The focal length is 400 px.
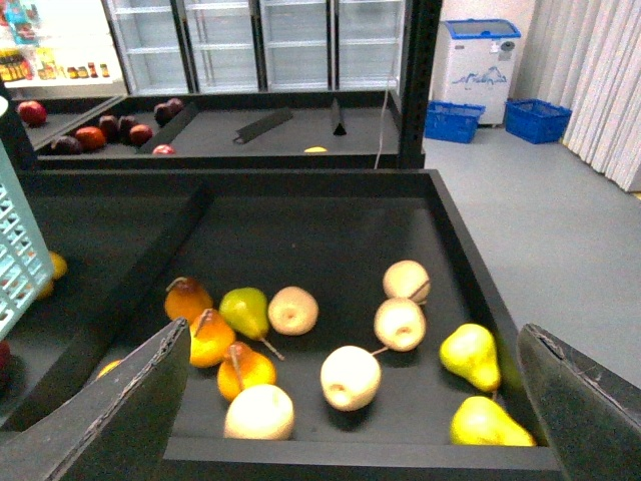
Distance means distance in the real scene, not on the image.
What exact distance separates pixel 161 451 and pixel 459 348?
51.6cm

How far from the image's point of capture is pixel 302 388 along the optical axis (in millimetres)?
555

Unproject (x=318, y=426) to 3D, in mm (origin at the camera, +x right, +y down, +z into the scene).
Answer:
(-2, 229, 503)

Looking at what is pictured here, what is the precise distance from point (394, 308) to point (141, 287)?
1.551ft

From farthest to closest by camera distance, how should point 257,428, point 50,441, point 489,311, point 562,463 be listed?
point 489,311
point 257,428
point 562,463
point 50,441

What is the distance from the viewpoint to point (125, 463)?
7.4cm

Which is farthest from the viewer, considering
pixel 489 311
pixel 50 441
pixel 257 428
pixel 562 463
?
pixel 489 311

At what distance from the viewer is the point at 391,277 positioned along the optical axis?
0.69 meters

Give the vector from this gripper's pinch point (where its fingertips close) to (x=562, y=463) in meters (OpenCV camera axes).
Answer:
(0.044, 0.024, -0.015)

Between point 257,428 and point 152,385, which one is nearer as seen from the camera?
point 152,385

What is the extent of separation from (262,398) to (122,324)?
35.1 cm

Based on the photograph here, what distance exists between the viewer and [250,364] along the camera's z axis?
0.52m

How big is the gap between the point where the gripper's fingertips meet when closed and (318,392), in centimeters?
48.3

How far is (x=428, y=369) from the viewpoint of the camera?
1.891ft

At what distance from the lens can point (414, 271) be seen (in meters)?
0.68

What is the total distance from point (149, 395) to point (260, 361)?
477 mm

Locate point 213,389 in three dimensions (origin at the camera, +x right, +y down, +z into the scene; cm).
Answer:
(-14.5, 19.5, 53.8)

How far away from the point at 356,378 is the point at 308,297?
17.8 cm

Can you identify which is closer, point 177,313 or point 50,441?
point 50,441

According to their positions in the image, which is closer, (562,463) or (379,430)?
(562,463)

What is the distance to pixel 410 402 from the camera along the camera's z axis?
532mm

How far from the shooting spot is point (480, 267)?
2.229ft

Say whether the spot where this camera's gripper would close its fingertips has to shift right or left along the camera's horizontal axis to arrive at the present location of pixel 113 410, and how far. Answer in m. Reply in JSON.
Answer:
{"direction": "left", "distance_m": 0.044}

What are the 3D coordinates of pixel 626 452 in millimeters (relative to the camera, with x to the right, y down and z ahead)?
(53, 36, 69)

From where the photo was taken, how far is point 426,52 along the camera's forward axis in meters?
0.88

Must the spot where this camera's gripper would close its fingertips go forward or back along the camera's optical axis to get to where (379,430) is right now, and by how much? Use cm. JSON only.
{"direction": "forward", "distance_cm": 39.9}

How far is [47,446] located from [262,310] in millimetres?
585
